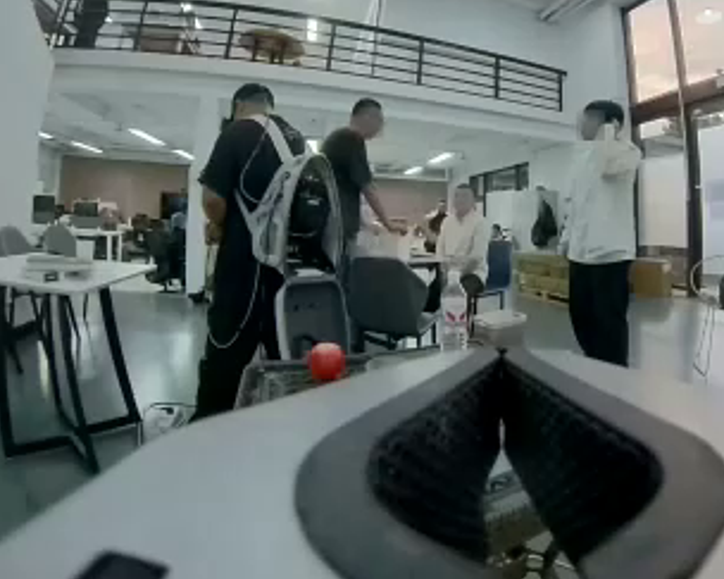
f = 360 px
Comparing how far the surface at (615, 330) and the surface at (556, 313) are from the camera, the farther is the surface at (556, 313).
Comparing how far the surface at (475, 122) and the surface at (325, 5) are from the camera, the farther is the surface at (325, 5).
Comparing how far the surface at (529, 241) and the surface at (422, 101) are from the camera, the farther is the surface at (529, 241).
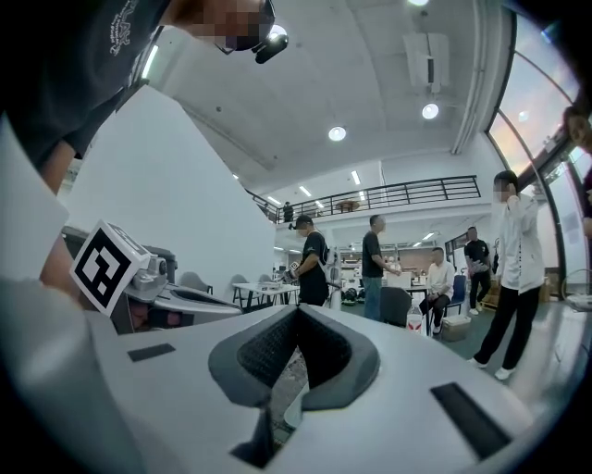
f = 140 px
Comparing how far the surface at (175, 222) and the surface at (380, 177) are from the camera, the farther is the surface at (380, 177).
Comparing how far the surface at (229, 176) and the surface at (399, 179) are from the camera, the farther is the surface at (399, 179).
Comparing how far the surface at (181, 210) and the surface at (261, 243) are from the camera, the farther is the surface at (261, 243).
